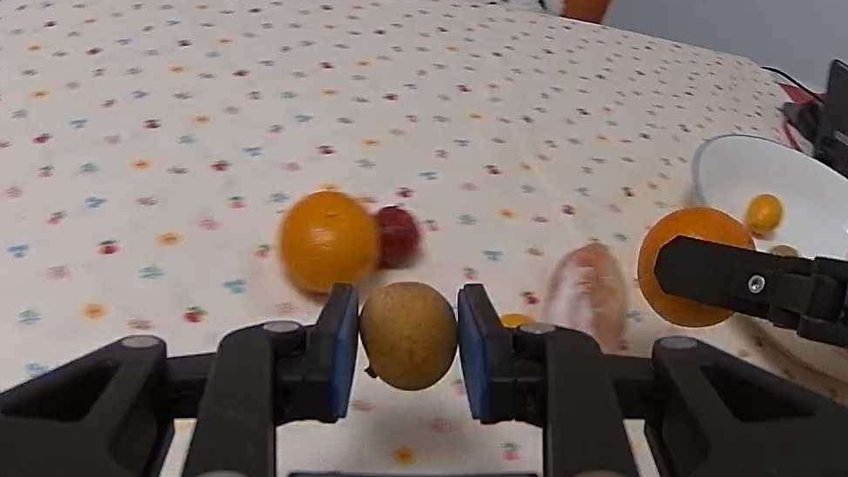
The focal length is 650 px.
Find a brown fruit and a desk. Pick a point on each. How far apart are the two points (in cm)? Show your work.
Brown fruit: pixel (408, 335), depth ~ 13.4 cm
Desk: pixel (158, 122), depth ~ 30.6 cm
Gap in the image plane ~ 13.6 cm
Depth gap = 30.6 - 13.4 = 17.2 cm
Total distance = sqrt(gap in the image plane**2 + depth gap**2) = sqrt(13.6**2 + 17.2**2) = 21.9 cm
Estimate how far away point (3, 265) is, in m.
0.208
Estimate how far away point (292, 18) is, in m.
0.436
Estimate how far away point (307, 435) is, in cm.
19.6
